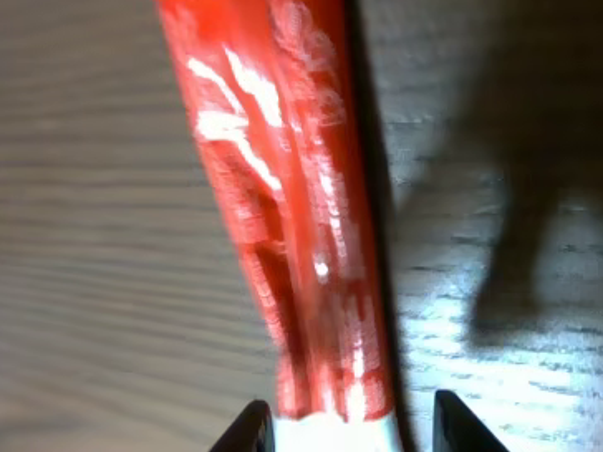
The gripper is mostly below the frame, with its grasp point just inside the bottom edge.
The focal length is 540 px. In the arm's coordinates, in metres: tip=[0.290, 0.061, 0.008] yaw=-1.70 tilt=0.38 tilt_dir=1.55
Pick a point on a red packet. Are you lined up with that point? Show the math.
Red packet: pixel (250, 5)
Spot straight below the gripper: (369, 382)
Error right in the image ≈ -0.021 m
Error up in the image ≈ 0.069 m
Image right, in the arm's axes = (cos(yaw), sin(yaw)) = (cos(-1.70), sin(-1.70)) = (-0.129, -0.992)
Image up, in the arm's axes = (-sin(yaw), cos(yaw)) = (0.992, -0.129)
Move = error right × image right + error up × image up = -0.021 × (-0.129, -0.992) + 0.069 × (0.992, -0.129) = (0.071, 0.012) m
New position = tip + move = (0.290, 0.061) + (0.071, 0.012) = (0.361, 0.073) m
Length of the move = √(0.071² + 0.012²) = 0.072 m
Lined up (within 0.02 m)? 0.072 ≥ 0.02, so no
